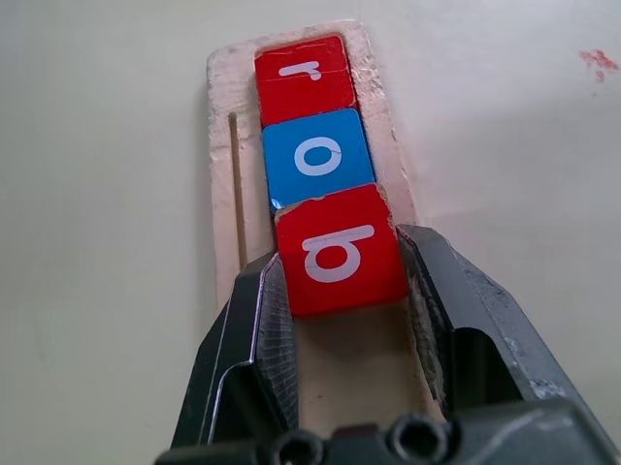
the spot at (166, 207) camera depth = 12 cm
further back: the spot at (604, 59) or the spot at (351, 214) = the spot at (604, 59)
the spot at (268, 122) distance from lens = 12 cm
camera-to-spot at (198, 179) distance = 13 cm
